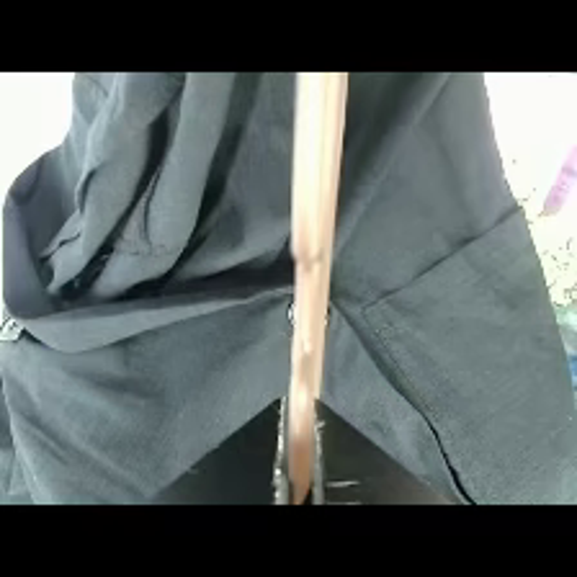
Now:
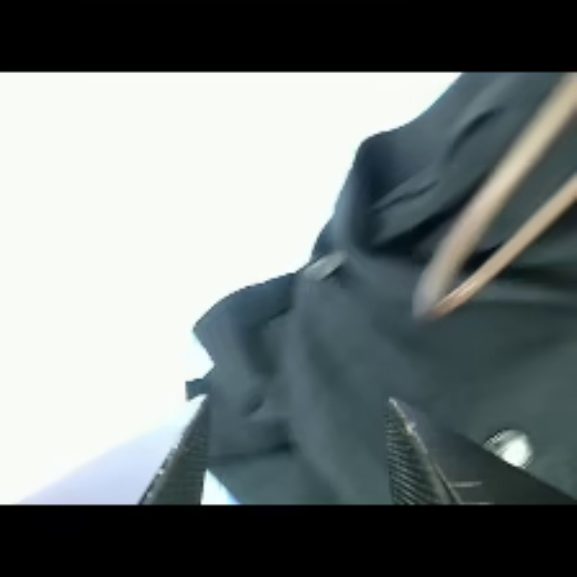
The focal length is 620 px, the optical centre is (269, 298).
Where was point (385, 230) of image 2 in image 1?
[56, 277]
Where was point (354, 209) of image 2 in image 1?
[18, 267]
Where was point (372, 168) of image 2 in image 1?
[27, 219]
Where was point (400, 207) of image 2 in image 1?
[63, 253]
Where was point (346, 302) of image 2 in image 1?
[49, 357]
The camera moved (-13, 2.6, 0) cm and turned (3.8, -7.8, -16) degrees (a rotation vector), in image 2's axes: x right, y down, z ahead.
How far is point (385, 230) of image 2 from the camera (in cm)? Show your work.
In image 1: (56, 277)
Lens distortion: small
Corrected for the turn = (56, 277) rotated by (-3.8, 7.8, 16) degrees = (154, 273)
Disparity in x = 154 − 385 = -231 px
Pixels from centre = 154 − 269 = -115 px
Depth = (focal length × move right − pixels from centre × move ahead) ÷ disparity = (620 × (-13) − (-115) × 0) ÷ (-231) = (-8060 − 0) ÷ (-231) = -8060 ÷ (-231) = 34.9 cm
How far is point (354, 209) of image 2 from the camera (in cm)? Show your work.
In image 1: (18, 267)
Lens distortion: small
Corrected for the turn = (18, 267) rotated by (-3.8, 7.8, 16) degrees = (123, 255)
Disparity in x = 123 − 354 = -231 px
Pixels from centre = 123 − 269 = -146 px
Depth = (focal length × move right − pixels from centre × move ahead) ÷ disparity = (620 × (-13) − (-146) × 0) ÷ (-231) = (-8060 − 0) ÷ (-231) = -8060 ÷ (-231) = 34.9 cm
